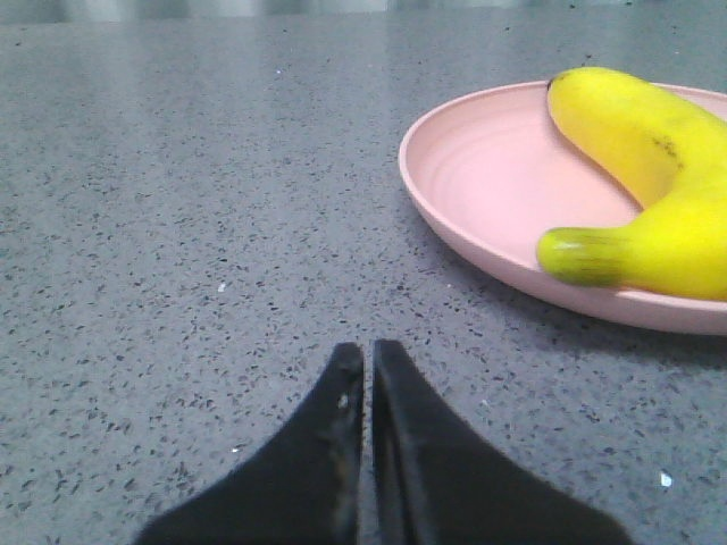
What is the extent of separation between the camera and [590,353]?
0.187m

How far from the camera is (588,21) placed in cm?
58.3

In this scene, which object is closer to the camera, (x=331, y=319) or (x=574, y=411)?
(x=574, y=411)

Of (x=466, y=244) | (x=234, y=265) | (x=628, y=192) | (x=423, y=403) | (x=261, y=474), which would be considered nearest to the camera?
(x=261, y=474)

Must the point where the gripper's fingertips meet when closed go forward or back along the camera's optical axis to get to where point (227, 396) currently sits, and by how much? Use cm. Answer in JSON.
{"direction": "forward", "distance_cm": 5.7}

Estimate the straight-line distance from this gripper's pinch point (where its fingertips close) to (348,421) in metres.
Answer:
0.037

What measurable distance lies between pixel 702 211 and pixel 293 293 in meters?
0.140

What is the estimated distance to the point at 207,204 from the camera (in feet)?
0.897

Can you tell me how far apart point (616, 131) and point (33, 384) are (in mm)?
248

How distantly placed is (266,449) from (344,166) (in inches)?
9.65

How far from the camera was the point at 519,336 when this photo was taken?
19.3 centimetres

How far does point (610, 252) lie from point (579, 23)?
0.496 m

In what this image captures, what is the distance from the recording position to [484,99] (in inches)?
12.42

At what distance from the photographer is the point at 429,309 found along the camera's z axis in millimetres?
205

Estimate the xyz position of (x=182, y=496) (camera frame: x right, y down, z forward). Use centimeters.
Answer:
(-4.7, 6.4, 14.6)

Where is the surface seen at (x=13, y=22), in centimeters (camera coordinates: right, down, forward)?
(-39.0, -25.3, 62.6)

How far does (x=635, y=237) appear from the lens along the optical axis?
0.166 metres

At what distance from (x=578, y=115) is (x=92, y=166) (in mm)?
258

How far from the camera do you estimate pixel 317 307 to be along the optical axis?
0.208 meters

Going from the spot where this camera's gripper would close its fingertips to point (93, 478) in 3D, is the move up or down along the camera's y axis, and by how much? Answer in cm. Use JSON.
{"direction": "down", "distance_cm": 2.8}

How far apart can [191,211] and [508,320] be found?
0.156 metres

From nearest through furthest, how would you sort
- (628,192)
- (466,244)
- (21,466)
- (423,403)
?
1. (423,403)
2. (21,466)
3. (466,244)
4. (628,192)

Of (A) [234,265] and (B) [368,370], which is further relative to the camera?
(A) [234,265]

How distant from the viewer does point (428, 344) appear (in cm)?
19.1

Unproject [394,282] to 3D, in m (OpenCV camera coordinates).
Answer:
(0.012, 0.013, 0.219)

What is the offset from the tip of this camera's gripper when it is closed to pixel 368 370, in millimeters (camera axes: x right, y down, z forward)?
(2, 4, 54)

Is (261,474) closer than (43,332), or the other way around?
(261,474)
